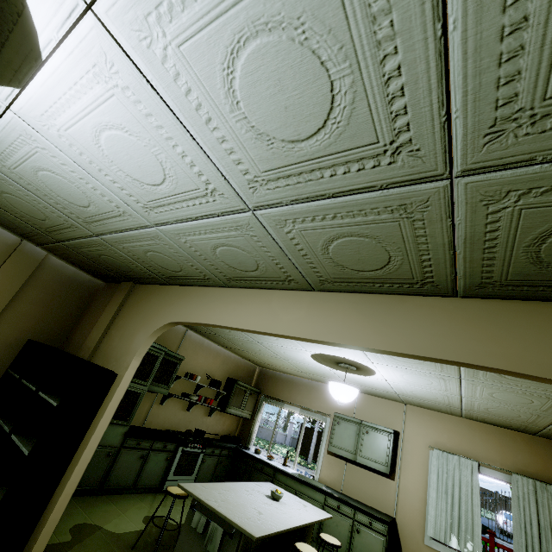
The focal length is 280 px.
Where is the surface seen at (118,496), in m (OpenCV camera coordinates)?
(-2.43, 3.40, 4.26)

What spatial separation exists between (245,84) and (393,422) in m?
6.53

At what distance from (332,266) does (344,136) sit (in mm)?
981

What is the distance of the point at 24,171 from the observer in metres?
2.05

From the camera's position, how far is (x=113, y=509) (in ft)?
12.6

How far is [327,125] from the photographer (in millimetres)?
1033

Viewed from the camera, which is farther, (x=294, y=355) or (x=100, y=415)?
(x=294, y=355)

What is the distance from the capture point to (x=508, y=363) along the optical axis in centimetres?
148

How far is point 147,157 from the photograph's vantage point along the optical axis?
150 centimetres

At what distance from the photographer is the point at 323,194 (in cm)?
134

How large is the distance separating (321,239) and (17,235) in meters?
4.13

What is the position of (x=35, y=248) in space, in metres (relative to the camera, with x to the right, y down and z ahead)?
(-3.32, -0.38, 3.82)

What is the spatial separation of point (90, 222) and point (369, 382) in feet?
15.8

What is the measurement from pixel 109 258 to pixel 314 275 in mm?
2568

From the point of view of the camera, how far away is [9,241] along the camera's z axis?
143 inches

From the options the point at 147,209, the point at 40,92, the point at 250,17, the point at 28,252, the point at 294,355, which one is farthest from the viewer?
the point at 294,355

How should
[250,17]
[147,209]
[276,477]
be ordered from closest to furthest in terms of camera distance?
[250,17] < [147,209] < [276,477]

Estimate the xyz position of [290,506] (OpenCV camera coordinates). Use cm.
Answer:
(19, 312, 374)

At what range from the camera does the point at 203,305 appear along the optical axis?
9.74 ft

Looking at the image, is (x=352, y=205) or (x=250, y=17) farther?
(x=352, y=205)

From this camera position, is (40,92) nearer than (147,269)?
Yes

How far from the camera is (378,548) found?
4.46m

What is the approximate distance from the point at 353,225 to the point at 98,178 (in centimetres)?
167
